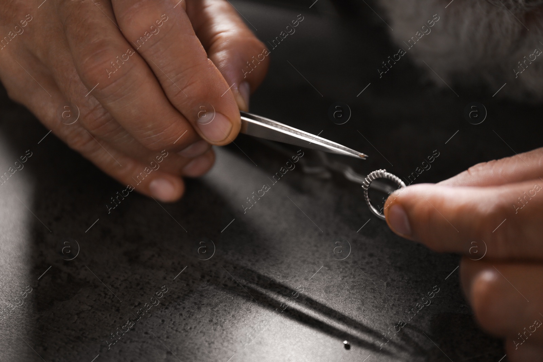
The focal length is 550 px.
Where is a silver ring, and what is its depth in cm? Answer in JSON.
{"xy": [374, 177], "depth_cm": 22.2}
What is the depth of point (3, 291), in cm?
21.2
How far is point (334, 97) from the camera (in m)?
0.280
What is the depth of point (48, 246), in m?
0.226
